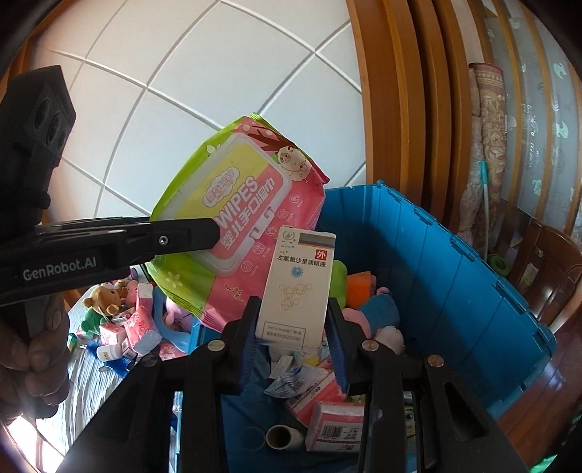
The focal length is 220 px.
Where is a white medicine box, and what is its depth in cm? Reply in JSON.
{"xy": [297, 284], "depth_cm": 10.6}
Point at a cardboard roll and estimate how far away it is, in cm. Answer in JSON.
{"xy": [284, 437], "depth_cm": 27.2}
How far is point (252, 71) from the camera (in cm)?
56.9
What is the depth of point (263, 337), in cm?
9.5
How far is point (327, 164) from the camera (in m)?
0.79
